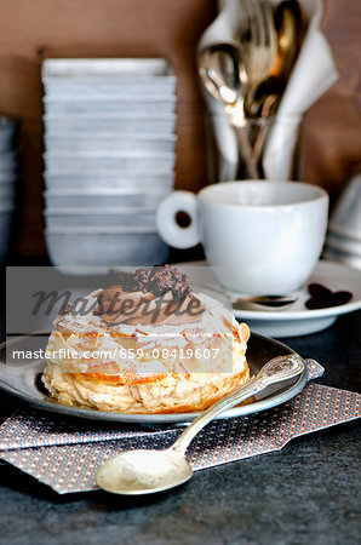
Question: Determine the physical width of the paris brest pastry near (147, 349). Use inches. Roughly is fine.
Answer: 4 inches, roughly.

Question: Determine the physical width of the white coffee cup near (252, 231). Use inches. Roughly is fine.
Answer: 3 inches, roughly.

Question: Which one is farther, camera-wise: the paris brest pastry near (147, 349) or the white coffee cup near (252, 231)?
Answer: That would be the white coffee cup.

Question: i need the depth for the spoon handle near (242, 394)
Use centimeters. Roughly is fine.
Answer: About 54 centimeters from the camera.

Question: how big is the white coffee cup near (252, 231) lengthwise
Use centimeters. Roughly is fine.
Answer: I'd put the white coffee cup near (252, 231) at 10 centimeters.

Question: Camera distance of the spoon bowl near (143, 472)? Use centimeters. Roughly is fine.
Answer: Close to 49 centimeters.

